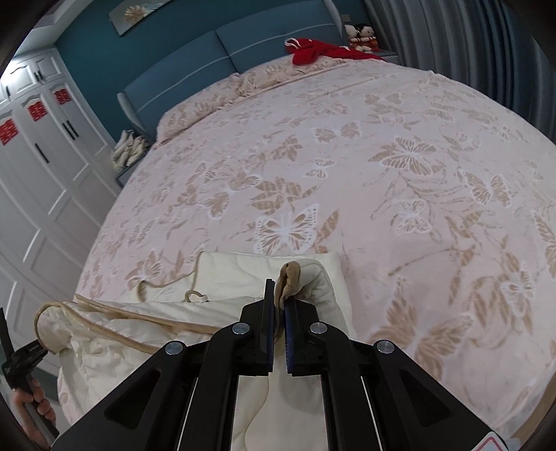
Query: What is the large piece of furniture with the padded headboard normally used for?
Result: It is normally used for sleeping or resting.
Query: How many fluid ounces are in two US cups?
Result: 16 fluid ounces
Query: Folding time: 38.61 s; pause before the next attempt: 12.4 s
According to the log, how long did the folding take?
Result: 38.61 s
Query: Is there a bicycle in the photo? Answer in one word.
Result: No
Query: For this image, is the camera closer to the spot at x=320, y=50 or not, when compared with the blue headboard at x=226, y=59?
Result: yes
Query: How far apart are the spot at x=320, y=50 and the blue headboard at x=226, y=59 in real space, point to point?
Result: ~72.2 centimetres
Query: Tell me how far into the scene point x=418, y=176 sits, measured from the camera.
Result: ~30.1 centimetres
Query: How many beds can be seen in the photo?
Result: There is one bed.
